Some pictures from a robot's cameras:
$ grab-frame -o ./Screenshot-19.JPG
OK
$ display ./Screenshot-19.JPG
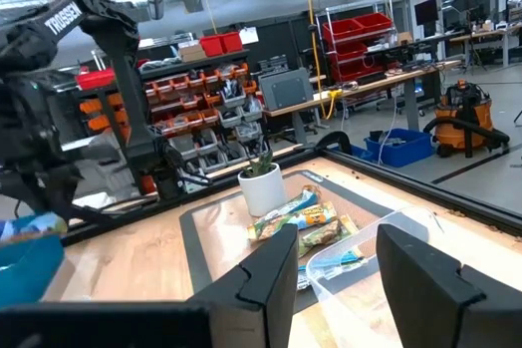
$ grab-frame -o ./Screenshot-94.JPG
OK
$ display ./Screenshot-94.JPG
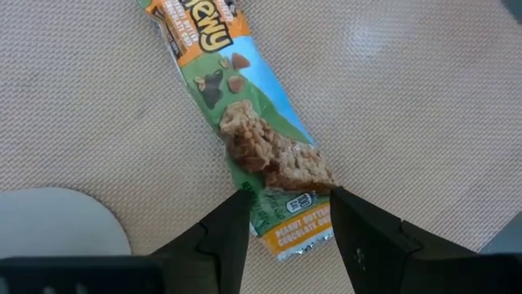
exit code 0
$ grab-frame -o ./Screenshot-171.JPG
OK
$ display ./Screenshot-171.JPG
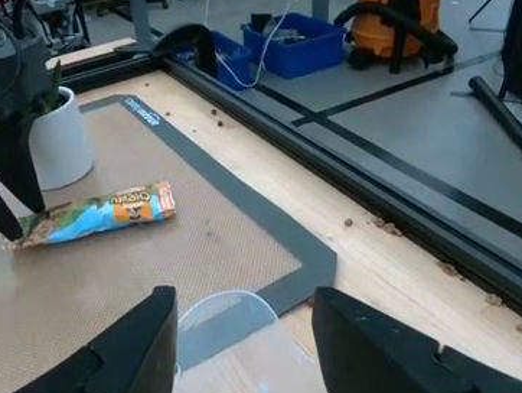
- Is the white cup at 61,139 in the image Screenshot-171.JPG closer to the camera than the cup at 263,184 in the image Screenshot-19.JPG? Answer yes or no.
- yes
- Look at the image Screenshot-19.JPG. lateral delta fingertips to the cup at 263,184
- 8.6 centimeters to the left
